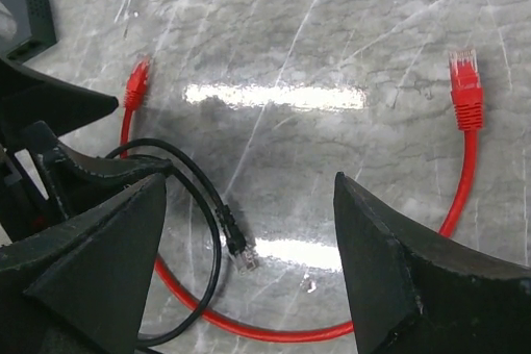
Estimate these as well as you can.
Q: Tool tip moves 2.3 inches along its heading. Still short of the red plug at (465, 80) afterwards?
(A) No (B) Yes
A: (B)
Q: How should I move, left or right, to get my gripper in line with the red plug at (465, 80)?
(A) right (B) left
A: (A)
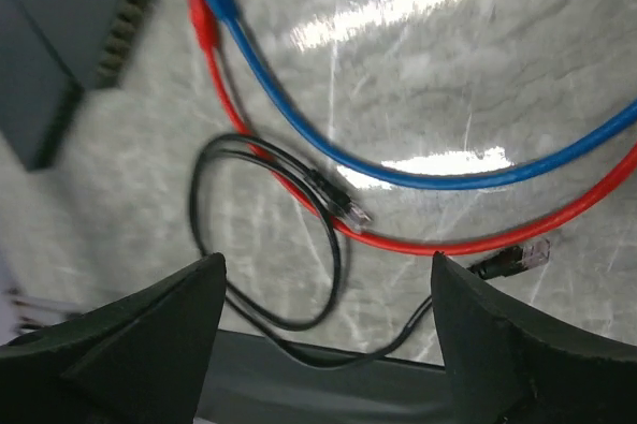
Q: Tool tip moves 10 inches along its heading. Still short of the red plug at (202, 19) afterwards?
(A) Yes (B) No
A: (B)
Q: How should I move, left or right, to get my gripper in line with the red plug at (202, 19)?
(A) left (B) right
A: (A)
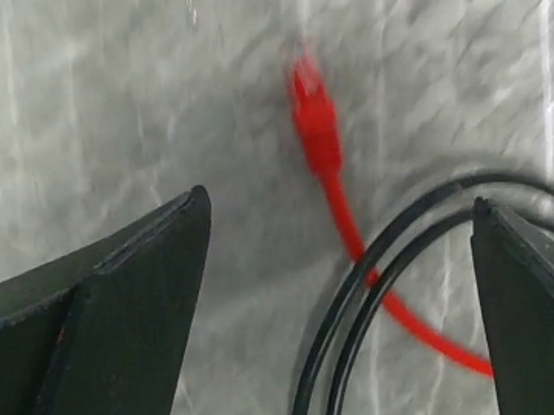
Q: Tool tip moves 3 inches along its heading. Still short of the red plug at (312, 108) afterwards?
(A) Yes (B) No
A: (B)
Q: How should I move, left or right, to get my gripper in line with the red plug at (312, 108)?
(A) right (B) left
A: (B)
